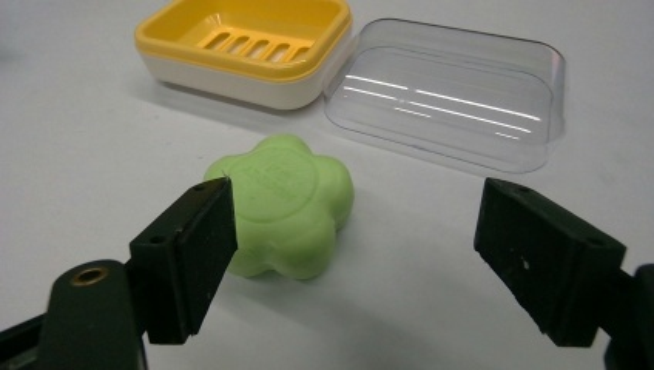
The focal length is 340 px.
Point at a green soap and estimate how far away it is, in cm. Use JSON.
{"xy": [293, 188], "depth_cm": 13.1}
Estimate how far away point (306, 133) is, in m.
0.200
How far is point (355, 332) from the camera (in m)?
0.131
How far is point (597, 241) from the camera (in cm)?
6.4
